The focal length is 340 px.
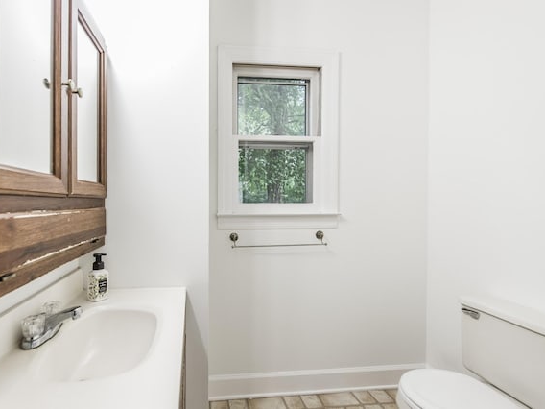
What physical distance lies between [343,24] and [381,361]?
2103 millimetres

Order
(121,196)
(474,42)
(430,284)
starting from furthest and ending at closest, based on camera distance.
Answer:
(430,284), (474,42), (121,196)

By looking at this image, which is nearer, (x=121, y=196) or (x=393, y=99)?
(x=121, y=196)

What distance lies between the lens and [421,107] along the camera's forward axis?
219cm

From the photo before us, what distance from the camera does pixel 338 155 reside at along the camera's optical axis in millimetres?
2093

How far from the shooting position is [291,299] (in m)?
2.07

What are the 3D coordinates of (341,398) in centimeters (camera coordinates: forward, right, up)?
(203, 40, -115)

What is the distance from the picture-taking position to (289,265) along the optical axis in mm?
2066

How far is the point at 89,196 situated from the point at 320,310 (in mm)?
1505

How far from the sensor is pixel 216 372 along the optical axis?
1.99 meters

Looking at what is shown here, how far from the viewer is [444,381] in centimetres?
146

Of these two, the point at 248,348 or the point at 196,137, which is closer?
the point at 196,137

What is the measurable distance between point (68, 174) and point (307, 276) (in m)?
1.50

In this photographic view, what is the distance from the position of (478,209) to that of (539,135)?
45 centimetres

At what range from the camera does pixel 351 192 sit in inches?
83.8

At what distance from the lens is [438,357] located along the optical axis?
6.89 ft

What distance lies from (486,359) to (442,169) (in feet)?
3.41

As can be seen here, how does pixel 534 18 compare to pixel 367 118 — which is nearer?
pixel 534 18

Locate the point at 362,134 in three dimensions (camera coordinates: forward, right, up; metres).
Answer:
(2.13, 0.55, 0.43)

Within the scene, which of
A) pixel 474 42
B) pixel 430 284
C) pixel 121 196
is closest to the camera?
pixel 121 196

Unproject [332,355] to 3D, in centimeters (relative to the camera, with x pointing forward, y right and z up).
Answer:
(212, 37, -93)

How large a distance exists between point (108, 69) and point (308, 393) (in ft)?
6.65

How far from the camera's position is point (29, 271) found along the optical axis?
28.2 inches
